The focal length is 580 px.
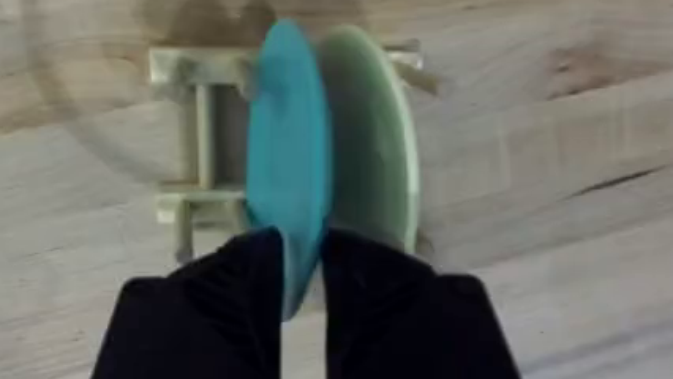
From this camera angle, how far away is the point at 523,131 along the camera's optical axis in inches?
12.59

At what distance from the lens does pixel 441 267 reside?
0.338m

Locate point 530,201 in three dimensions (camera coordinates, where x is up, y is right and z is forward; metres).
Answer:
(-0.007, 0.109, 0.336)

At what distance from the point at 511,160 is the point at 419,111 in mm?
62

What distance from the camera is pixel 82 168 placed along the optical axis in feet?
0.886

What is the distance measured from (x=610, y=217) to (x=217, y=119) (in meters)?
0.238

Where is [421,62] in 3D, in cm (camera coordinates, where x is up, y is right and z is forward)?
(6.2, 4.1, 28.7)

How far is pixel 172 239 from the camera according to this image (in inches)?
11.52

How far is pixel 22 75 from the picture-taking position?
0.821ft

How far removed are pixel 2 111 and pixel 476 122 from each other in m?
0.232

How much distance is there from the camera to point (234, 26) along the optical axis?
26.5 centimetres

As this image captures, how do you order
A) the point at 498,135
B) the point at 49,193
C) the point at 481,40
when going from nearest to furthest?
the point at 49,193, the point at 481,40, the point at 498,135

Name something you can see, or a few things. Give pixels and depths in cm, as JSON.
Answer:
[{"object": "pale green-cream plate", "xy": [373, 138], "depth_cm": 21.3}, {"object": "dish rack", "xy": [188, 147], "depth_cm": 27.9}]

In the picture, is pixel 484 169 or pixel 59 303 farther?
pixel 484 169

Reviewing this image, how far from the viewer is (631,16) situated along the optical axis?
31.2 centimetres

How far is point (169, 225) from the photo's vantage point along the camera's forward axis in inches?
11.41

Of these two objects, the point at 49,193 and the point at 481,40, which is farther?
the point at 481,40

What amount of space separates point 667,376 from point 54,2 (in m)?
0.441
